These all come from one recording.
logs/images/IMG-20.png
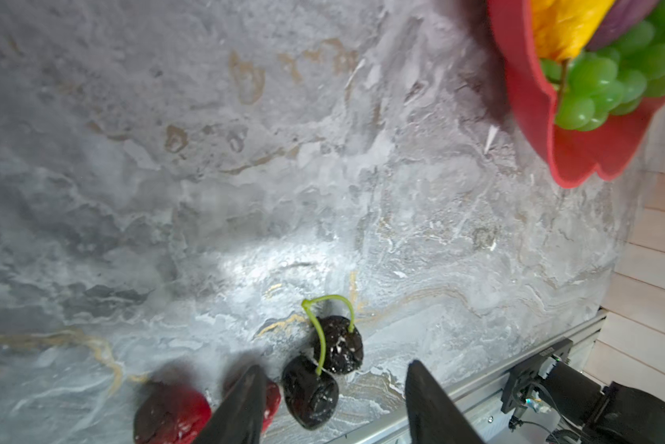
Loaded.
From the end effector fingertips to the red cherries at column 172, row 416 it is 7.0 cm.
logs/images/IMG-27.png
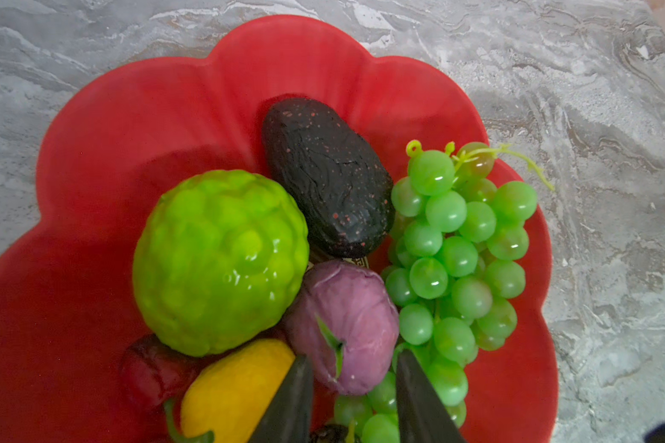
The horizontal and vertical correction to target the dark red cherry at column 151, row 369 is 7.8 cm to the left and 1.7 cm down.
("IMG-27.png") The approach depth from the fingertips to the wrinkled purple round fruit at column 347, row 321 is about 2.6 cm.
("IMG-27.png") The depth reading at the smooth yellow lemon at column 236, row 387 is 11.2 cm.
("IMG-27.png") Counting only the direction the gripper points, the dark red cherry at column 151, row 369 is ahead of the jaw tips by 1.3 cm.
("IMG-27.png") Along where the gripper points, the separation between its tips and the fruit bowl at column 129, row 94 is 7.1 cm.
